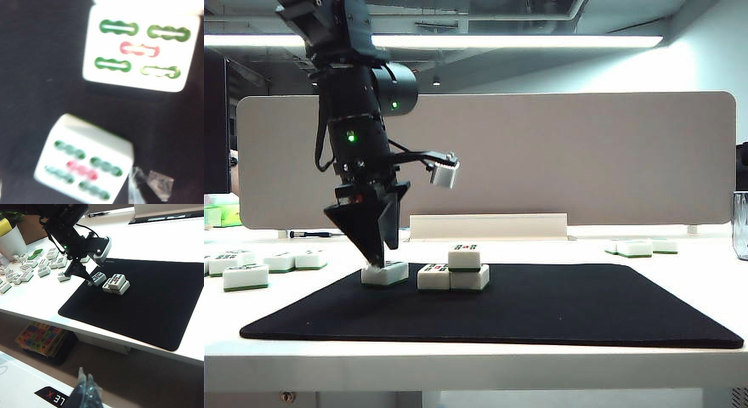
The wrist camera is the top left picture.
Approach-axis distance from fingertips to the loose tile at (84, 163), please. (Unit: cm) Reply in plain English. Something like 1.3 cm.
Sideways distance, fingertips to the loose tile at (84, 163)? (Unit: cm) Reply in plain English. About 0.9 cm to the right, I think.
